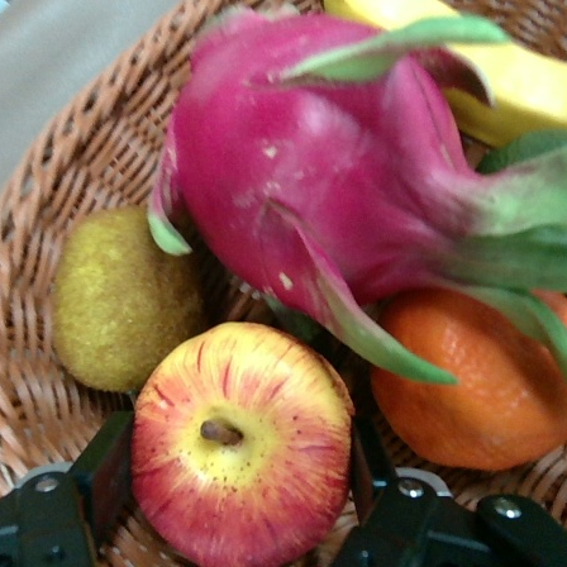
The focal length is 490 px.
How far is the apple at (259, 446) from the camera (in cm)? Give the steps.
Real size ≈ 6.2 cm
Edges: (133, 438), (349, 452)
Size in the image = √((349 - 133)² + (452 - 438)²) = 216 px
Depth = focal length · real size / size in the image = 490 · 6.2 / 216 = 14.1 cm
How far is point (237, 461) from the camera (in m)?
0.13
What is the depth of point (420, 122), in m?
0.14
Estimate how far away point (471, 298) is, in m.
0.15
